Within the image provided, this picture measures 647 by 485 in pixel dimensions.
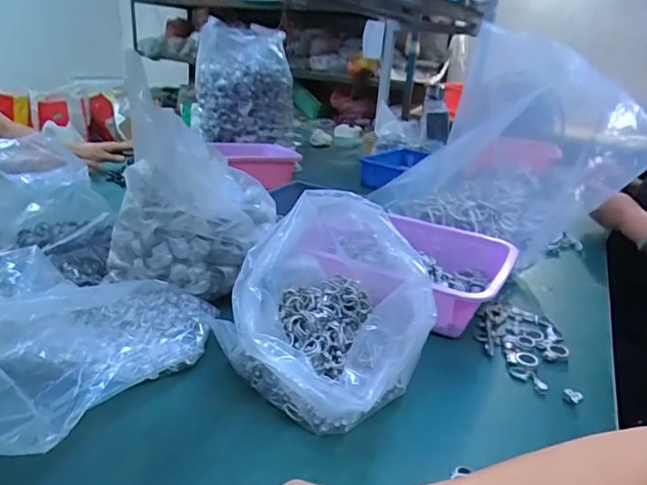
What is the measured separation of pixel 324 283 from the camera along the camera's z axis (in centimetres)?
54.4

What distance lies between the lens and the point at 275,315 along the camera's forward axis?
1.415 feet

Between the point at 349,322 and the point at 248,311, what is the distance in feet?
0.445

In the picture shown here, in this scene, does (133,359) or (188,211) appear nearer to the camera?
(133,359)

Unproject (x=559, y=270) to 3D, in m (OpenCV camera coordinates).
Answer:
(0.397, 0.046, 0.799)

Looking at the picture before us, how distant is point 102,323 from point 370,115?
7.084 feet

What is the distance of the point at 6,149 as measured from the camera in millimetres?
649

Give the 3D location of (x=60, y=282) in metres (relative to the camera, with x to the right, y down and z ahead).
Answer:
(-0.291, 0.045, 0.527)

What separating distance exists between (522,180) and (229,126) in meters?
0.754

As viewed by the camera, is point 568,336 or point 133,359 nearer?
point 133,359

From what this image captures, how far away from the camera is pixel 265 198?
0.626 m

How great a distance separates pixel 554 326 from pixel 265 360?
1.361 ft

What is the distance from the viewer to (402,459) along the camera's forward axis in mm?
422

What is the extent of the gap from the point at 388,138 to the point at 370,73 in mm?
1181

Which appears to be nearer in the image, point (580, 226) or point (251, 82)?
point (580, 226)

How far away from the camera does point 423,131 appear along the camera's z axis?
1.274 metres

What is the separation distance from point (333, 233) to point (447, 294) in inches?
5.95

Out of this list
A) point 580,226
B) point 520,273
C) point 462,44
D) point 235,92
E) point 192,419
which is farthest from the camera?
point 462,44

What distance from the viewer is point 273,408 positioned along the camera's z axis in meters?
0.470

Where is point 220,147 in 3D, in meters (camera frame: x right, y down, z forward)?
(-0.257, -0.239, 1.191)

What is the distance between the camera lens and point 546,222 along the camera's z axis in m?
0.912

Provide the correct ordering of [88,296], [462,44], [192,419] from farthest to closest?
[462,44], [88,296], [192,419]

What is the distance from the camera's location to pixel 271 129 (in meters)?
1.268
